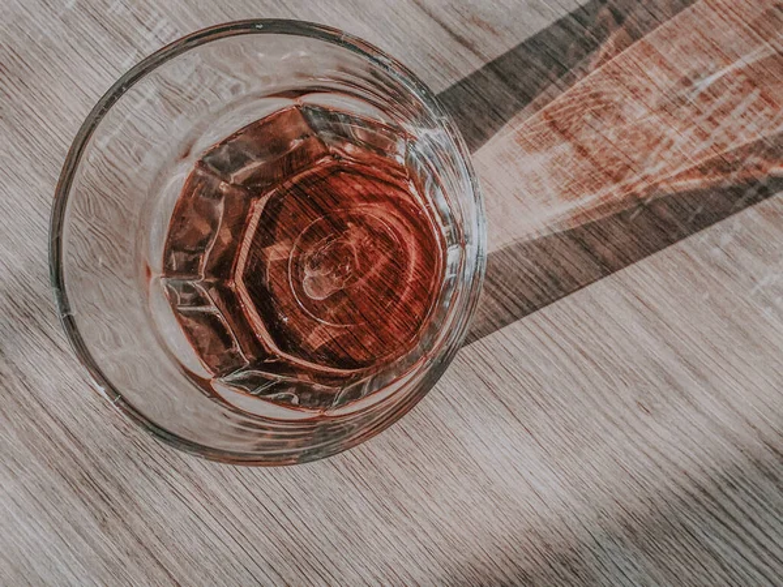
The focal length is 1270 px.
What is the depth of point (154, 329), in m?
0.248
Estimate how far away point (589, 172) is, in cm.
25.9
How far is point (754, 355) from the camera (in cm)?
25.5
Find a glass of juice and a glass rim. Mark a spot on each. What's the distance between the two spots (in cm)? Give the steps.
Glass of juice: pixel (266, 243), depth ≈ 26.1 cm
Glass rim: pixel (80, 151), depth ≈ 23.2 cm
Difference across the image ≈ 3.5 cm
Depth difference = 26.1 - 23.2 = 2.9 cm
Distance = sqrt(difference across the image^2 + depth difference^2) = sqrt(3.5^2 + 2.9^2) = 4.5 cm
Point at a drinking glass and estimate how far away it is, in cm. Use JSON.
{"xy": [148, 192], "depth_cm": 24.7}
